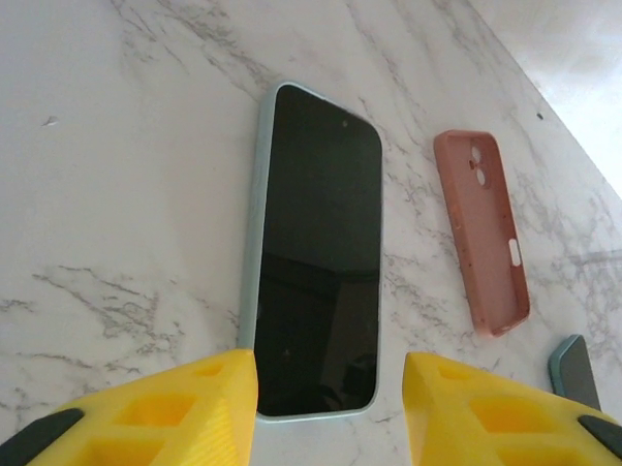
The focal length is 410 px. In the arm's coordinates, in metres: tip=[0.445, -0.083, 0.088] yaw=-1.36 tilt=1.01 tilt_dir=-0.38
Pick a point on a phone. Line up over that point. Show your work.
Phone: at (319, 248)
Spot straight below the gripper: (195, 364)
Gap right in the picture ≈ 0.049 m
Gap up in the picture ≈ 0.051 m
Picture right, in the arm's axes = (cos(yaw), sin(yaw)) = (cos(-1.36), sin(-1.36)) = (0.209, -0.978)
Picture up, in the arm's axes = (-sin(yaw), cos(yaw)) = (0.978, 0.209)
Move = gap right * picture right + gap up * picture up = 0.049 * (0.209, -0.978) + 0.051 * (0.978, 0.209) = (0.060, -0.037) m
New position = tip + move = (0.445, -0.083) + (0.060, -0.037) = (0.505, -0.120) m
Length of the move = sqrt(0.060^2 + (-0.037)^2) = 0.070 m
Lined up to begin with (within 0.02 m)? 0.070 >= 0.02, so no
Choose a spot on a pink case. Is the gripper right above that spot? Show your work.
Pink case: at (481, 233)
Spot straight below the gripper: (195, 364)
Gap right in the picture ≈ 0.210 m
Gap up in the picture ≈ 0.094 m
Picture right, in the arm's axes = (cos(yaw), sin(yaw)) = (cos(-1.36), sin(-1.36)) = (0.209, -0.978)
Picture up, in the arm's axes = (-sin(yaw), cos(yaw)) = (0.978, 0.209)
Move = gap right * picture right + gap up * picture up = 0.210 * (0.209, -0.978) + 0.094 * (0.978, 0.209) = (0.136, -0.186) m
New position = tip + move = (0.445, -0.083) + (0.136, -0.186) = (0.581, -0.269) m
Length of the move = sqrt(0.136^2 + (-0.186)^2) = 0.230 m
Lined up (within 0.02 m)? 0.230 >= 0.02, so no
